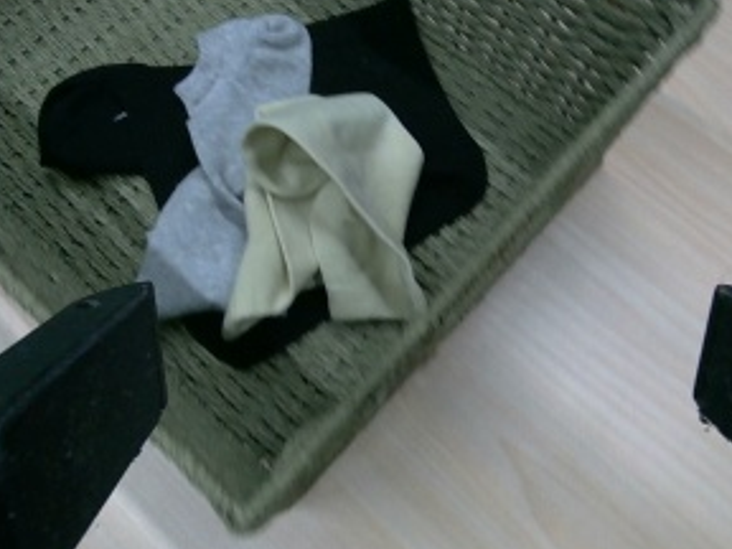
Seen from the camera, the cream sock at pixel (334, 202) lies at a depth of 28.3 centimetres.
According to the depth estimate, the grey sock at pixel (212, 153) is 28.4 centimetres from the camera.
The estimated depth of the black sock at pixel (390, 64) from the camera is 33.2 centimetres.
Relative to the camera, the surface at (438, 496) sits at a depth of 26.7 centimetres.
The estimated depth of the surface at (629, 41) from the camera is 24.6 centimetres.
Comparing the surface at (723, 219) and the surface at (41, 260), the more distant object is the surface at (723, 219).
